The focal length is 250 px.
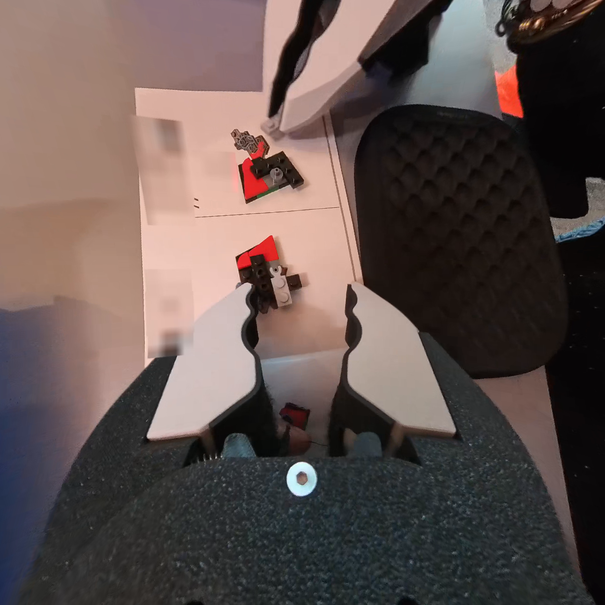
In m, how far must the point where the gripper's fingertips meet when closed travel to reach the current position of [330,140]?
0.111

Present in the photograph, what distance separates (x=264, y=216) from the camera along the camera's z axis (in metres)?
0.158

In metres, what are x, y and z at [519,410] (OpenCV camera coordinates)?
(0.133, 0.066, 0.155)

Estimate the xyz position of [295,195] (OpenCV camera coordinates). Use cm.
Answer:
(-0.4, -6.9, 16.4)

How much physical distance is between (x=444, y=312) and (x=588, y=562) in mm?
157

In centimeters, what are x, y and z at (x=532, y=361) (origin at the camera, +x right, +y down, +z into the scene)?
(13.2, 3.4, 14.6)

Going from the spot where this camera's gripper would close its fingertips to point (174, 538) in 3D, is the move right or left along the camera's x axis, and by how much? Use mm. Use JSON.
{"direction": "left", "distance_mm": 21}

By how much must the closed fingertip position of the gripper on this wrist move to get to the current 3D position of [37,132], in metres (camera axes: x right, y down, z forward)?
(-0.157, -0.092, 0.006)

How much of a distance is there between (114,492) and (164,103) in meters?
0.210

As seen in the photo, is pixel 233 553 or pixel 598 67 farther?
pixel 598 67

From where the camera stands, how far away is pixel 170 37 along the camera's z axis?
0.177 m

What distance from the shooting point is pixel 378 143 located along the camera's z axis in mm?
161

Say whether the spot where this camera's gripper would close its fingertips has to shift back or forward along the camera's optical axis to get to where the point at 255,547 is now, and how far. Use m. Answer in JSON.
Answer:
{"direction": "back", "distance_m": 0.103}

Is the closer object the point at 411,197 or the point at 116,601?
the point at 116,601

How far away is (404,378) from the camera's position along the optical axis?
0.244 ft

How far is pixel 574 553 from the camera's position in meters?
0.142

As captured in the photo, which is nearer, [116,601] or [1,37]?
[116,601]

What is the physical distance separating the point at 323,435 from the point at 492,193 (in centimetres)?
18.1

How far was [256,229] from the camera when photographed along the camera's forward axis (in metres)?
0.156

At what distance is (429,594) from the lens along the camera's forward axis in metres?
0.037

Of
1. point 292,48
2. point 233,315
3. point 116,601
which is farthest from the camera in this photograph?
point 292,48

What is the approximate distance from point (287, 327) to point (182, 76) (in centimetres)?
18.5

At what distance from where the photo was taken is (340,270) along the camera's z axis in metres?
0.158

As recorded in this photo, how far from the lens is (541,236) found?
0.161 meters

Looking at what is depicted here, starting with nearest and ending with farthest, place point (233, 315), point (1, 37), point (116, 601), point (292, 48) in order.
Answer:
point (116, 601)
point (233, 315)
point (292, 48)
point (1, 37)

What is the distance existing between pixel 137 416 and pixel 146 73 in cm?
21.7

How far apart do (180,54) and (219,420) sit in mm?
238
